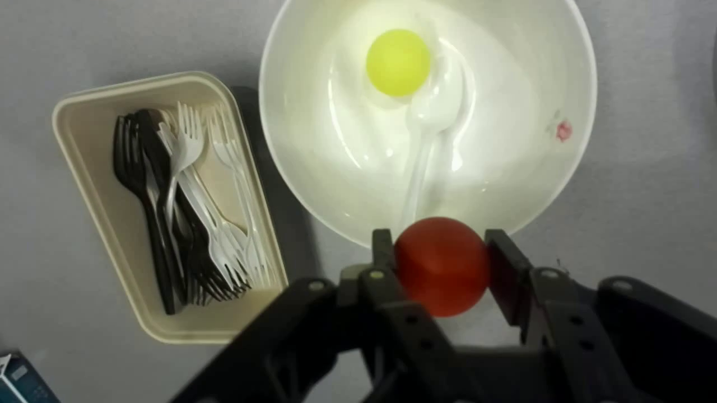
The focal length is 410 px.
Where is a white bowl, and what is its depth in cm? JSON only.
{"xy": [520, 167], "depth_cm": 25.3}
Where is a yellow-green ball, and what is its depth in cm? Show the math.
Pixel: (398, 61)
Edge pixels: (398, 29), (398, 97)
Span in pixels = 97 − 29 = 68 px
Real span ≈ 4.1 cm
Distance = focal length × real span ÷ span in pixels = 410 × 4.1 ÷ 68 = 24.7 cm
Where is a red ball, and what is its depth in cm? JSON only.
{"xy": [442, 266], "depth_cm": 15.0}
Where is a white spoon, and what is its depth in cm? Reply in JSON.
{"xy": [417, 162], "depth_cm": 27.0}
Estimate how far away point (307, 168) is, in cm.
26.2
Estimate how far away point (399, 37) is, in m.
0.251
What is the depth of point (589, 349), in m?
0.087
